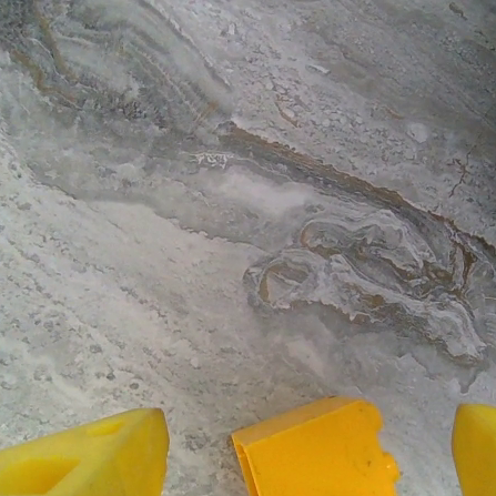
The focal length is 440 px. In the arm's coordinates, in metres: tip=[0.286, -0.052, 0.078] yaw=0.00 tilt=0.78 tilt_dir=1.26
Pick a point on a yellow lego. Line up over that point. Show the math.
Yellow lego: pixel (316, 464)
Where the gripper would land: (266, 420)
Error right in the image ~ 0.014 m
Error up in the image ~ -0.013 m
Image right, in the arm's axes = (cos(yaw), sin(yaw)) = (cos(0.00), sin(0.00)) = (1.000, 0.000)
Image up, in the arm's axes = (-sin(yaw), cos(yaw)) = (0.000, 1.000)
Move = error right * image right + error up * image up = 0.014 * (1.000, 0.000) + (-0.013) * (0.000, 1.000) = (0.014, -0.013) m
New position = tip + move = (0.286, -0.052) + (0.014, -0.013) = (0.300, -0.065) m
Distance to move = sqrt(0.014**2 + (-0.013)**2) = 0.019 m
Lined up before the move (within 0.02 m)? 0.019 < 0.02, so yes
